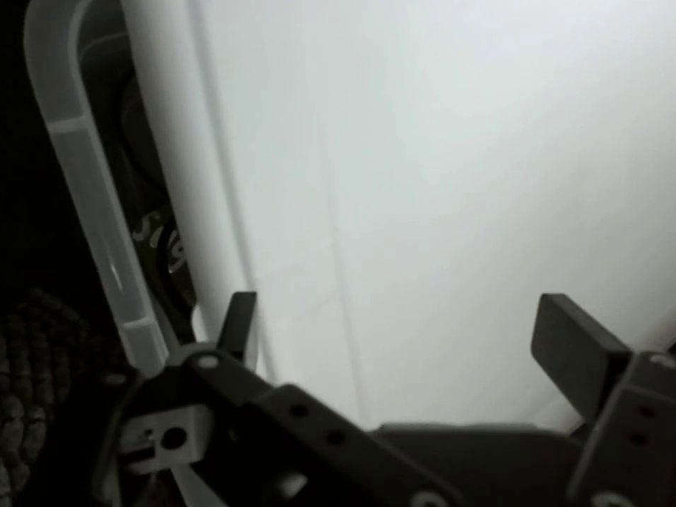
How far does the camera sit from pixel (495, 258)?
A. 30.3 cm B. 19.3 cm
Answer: A
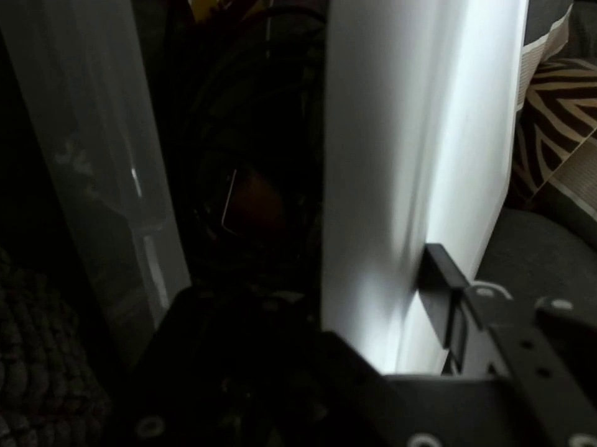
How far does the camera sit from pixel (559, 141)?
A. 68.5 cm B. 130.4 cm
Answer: A
